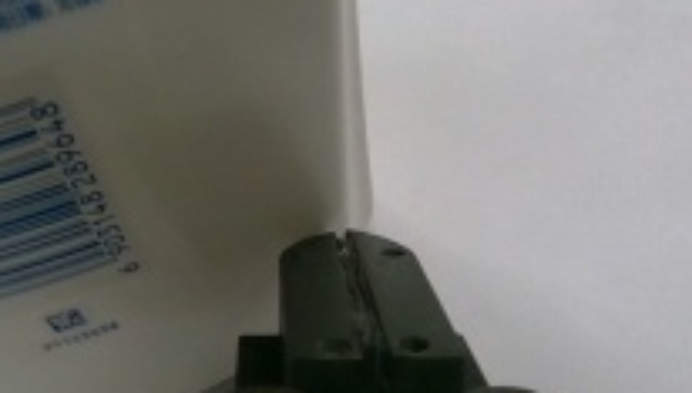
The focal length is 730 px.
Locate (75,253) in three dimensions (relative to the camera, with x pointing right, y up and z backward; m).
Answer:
(-0.035, -0.007, -0.091)

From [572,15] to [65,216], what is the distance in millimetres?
130

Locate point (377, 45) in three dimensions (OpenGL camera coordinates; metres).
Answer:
(0.007, 0.034, -0.170)

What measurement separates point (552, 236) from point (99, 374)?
9.0 centimetres

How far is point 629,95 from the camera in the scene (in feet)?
0.530

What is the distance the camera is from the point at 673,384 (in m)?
0.127

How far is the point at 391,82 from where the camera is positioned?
0.163m

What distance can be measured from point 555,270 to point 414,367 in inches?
2.82

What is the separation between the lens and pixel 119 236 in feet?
0.302

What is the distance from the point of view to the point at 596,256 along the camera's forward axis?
14.1 centimetres

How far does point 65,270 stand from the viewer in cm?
9.2

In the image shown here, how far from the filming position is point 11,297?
0.091 metres

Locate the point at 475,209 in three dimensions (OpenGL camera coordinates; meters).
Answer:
(0.025, -0.003, -0.146)

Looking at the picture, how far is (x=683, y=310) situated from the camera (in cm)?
13.5

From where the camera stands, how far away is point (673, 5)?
0.578 feet

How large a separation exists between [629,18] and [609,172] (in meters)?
0.044
